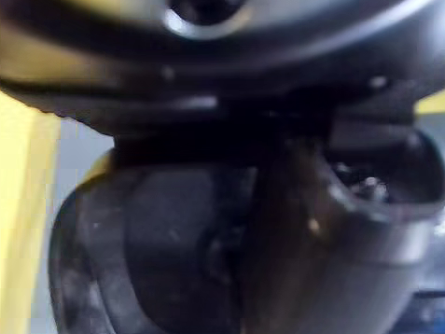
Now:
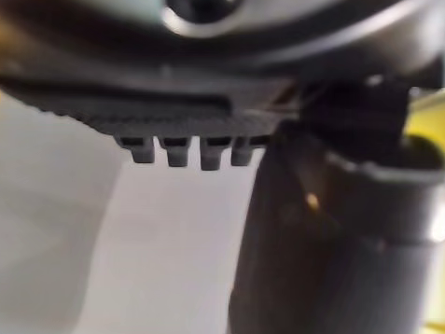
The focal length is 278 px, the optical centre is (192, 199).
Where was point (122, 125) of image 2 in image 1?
on the gripper
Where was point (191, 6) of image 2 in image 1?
on the gripper
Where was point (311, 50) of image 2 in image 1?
on the gripper
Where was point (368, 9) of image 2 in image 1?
on the gripper
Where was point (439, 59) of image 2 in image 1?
on the gripper
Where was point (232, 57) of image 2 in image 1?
on the gripper
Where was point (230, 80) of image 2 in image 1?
on the gripper
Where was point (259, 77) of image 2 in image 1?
on the gripper
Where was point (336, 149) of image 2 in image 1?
on the gripper
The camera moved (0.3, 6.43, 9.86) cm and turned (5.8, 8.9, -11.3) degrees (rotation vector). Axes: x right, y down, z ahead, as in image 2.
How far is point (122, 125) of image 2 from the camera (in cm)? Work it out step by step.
In image 1: it moves with the camera, so can't triangulate
Depth by eye ≈ 7.3 cm
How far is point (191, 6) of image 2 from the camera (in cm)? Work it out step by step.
In image 1: it moves with the camera, so can't triangulate
Depth by eye ≈ 4.2 cm
